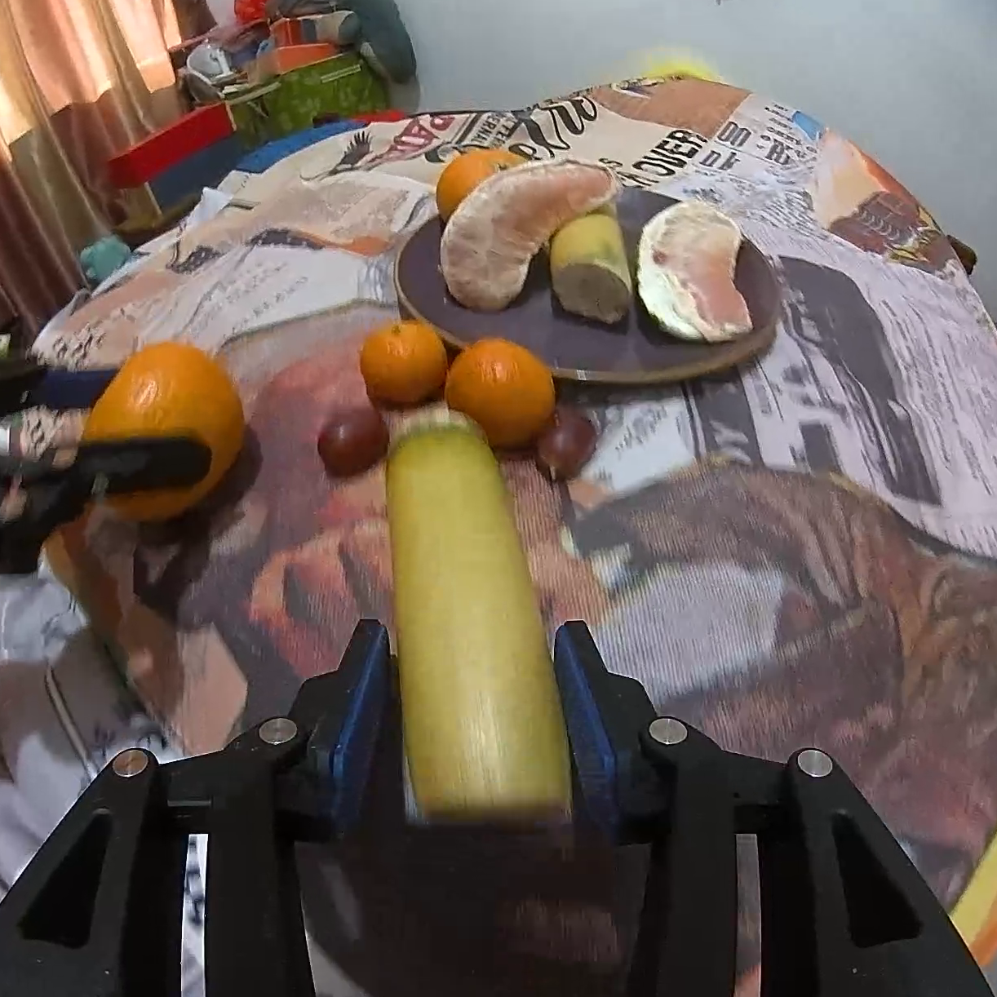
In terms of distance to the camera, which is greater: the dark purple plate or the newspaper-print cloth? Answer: The dark purple plate
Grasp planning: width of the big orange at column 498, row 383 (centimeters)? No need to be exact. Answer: 4 cm
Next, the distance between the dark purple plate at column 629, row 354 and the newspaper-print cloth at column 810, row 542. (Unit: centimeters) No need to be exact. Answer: 10 cm
